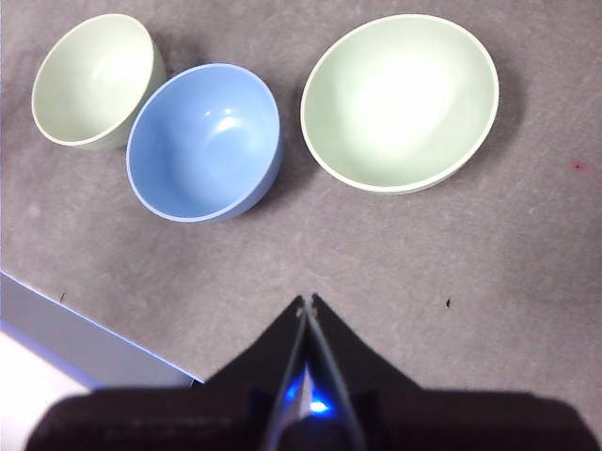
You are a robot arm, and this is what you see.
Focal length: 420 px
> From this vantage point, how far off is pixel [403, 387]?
7.8 cm
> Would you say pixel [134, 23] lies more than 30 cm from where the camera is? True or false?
true
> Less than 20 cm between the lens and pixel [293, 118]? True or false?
false
